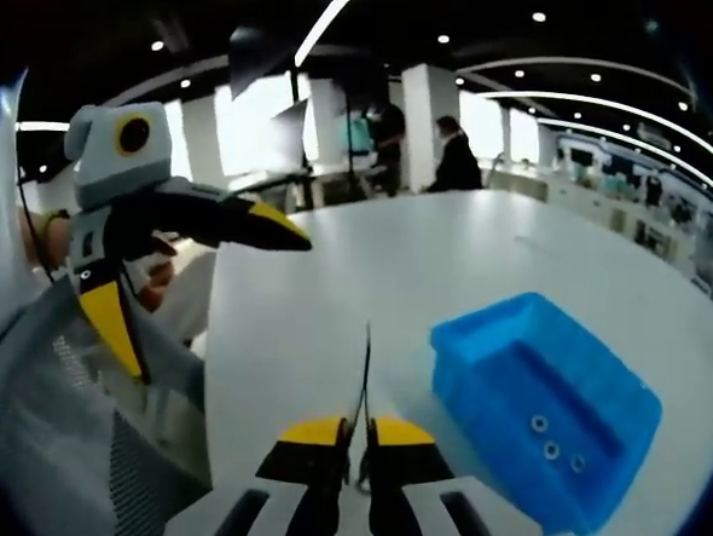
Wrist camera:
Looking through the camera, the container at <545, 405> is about 13.7cm away.
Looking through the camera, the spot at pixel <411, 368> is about 20.0cm away.
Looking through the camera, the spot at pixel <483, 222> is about 56.6cm away.
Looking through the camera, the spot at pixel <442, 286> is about 31.5cm away.
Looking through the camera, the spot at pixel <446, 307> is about 27.2cm away.
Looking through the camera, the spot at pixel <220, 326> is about 26.6cm away.
